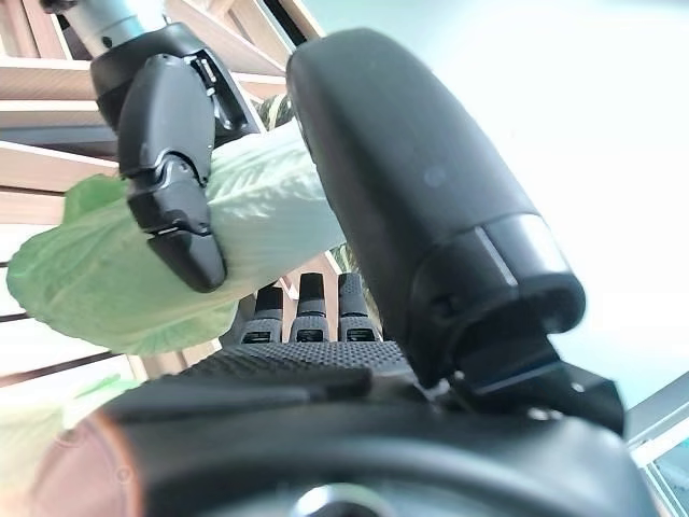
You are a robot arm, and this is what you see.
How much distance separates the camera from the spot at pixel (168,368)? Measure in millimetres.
Approx. 430mm
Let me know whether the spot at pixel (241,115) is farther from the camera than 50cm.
No
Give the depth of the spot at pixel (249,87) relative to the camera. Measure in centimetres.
Approx. 55.4cm
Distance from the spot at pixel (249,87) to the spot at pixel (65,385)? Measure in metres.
Approx. 0.493m
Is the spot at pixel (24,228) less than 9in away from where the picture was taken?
No
